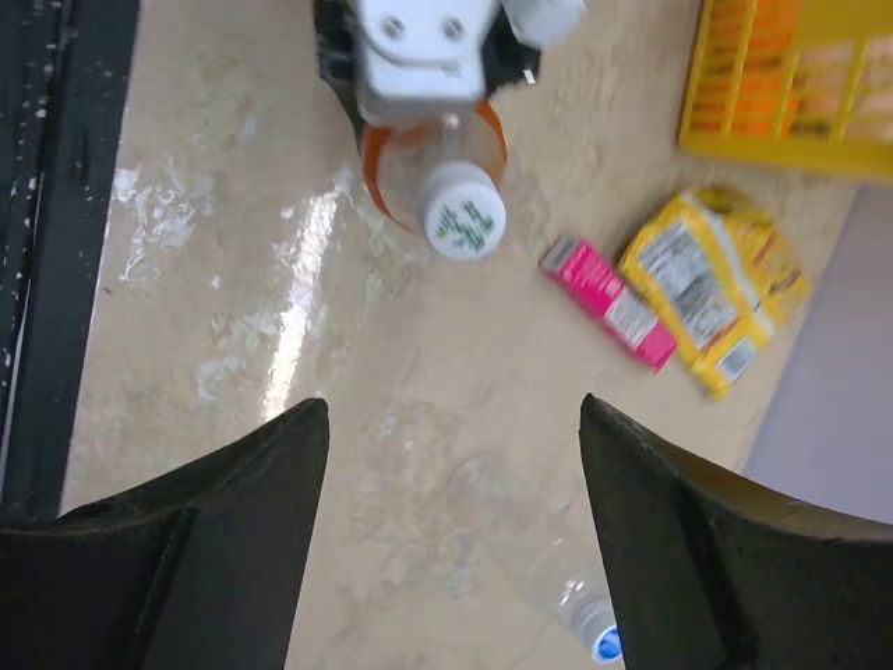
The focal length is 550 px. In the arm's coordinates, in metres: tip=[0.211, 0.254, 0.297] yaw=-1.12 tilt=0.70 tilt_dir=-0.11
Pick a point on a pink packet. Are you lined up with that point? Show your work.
Pink packet: pixel (572, 261)
Where the gripper would land if lowered vertically: (296, 260)
Error right in the picture ≈ 0.216 m
Error up in the picture ≈ -0.010 m
Picture right, in the arm's axes = (cos(yaw), sin(yaw)) = (cos(-1.12), sin(-1.12)) = (0.436, -0.900)
Picture up, in the arm's axes = (-sin(yaw), cos(yaw)) = (0.900, 0.436)
Move = error right × picture right + error up × picture up = 0.216 × (0.436, -0.900) + (-0.010) × (0.900, 0.436) = (0.085, -0.199) m
New position = tip + move = (0.211, 0.254) + (0.085, -0.199) = (0.296, 0.055) m
Length of the move = √(0.085² + (-0.199)²) = 0.216 m
Lined up (within 0.02 m)? 0.216 ≥ 0.02, so no
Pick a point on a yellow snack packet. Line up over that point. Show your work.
Yellow snack packet: pixel (712, 264)
Where the gripper would land if lowered vertically: (296, 260)
Error right in the picture ≈ 0.367 m
Error up in the picture ≈ -0.021 m
Picture right, in the arm's axes = (cos(yaw), sin(yaw)) = (cos(-1.12), sin(-1.12)) = (0.436, -0.900)
Picture up, in the arm's axes = (-sin(yaw), cos(yaw)) = (0.900, 0.436)
Move = error right × picture right + error up × picture up = 0.367 × (0.436, -0.900) + (-0.021) × (0.900, 0.436) = (0.141, -0.339) m
New position = tip + move = (0.211, 0.254) + (0.141, -0.339) = (0.352, -0.085) m
Length of the move = √(0.141² + (-0.339)²) = 0.367 m
Lined up already (within 0.02 m)? 0.367 ≥ 0.02, so no
